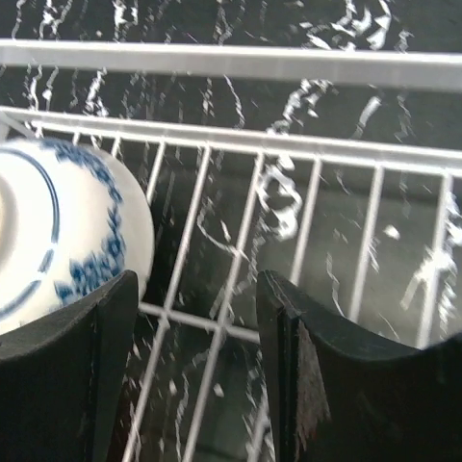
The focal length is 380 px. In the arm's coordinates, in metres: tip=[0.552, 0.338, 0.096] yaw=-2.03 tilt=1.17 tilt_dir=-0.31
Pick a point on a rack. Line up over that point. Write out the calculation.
Rack: pixel (446, 72)
Where the gripper would land: (237, 295)
Gap right in the image ~ 0.087 m
Gap up in the image ~ 0.048 m
Image right, in the arm's axes = (cos(yaw), sin(yaw)) = (cos(-2.03), sin(-2.03)) = (-0.443, -0.896)
Image up, in the arm's axes = (-sin(yaw), cos(yaw)) = (0.896, -0.443)
Move = gap right * image right + gap up * image up = 0.087 * (-0.443, -0.896) + 0.048 * (0.896, -0.443) = (0.004, -0.099) m
Goal = tip + move = (0.552, 0.338) + (0.004, -0.099) = (0.556, 0.239) m
Length of the move = sqrt(0.004**2 + (-0.099)**2) = 0.099 m
Already lined up (within 0.02 m)? 0.099 >= 0.02, so no
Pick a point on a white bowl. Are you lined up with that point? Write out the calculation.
White bowl: pixel (18, 230)
Where the gripper would land: (237, 295)
Gap right in the image ~ -0.060 m
Gap up in the image ~ 0.015 m
Image right, in the arm's axes = (cos(yaw), sin(yaw)) = (cos(-2.03), sin(-2.03)) = (-0.443, -0.896)
Image up, in the arm's axes = (-sin(yaw), cos(yaw)) = (0.896, -0.443)
Move = gap right * image right + gap up * image up = -0.060 * (-0.443, -0.896) + 0.015 * (0.896, -0.443) = (0.040, 0.047) m
Goal = tip + move = (0.552, 0.338) + (0.040, 0.047) = (0.592, 0.385) m
Length of the move = sqrt(0.040**2 + 0.047**2) = 0.062 m
Lined up (within 0.02 m)? 0.062 >= 0.02, so no
